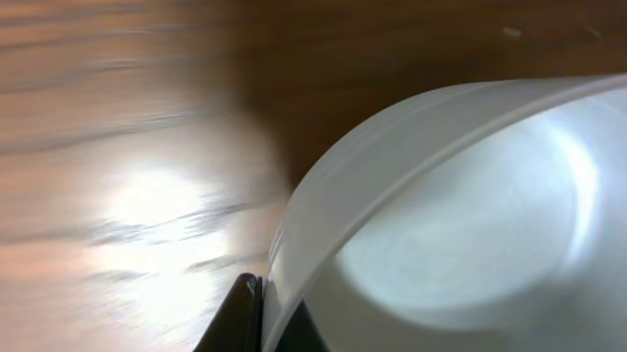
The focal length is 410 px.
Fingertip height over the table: 1.5 inches
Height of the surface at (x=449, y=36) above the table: 0.0 inches
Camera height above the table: 4.5 inches
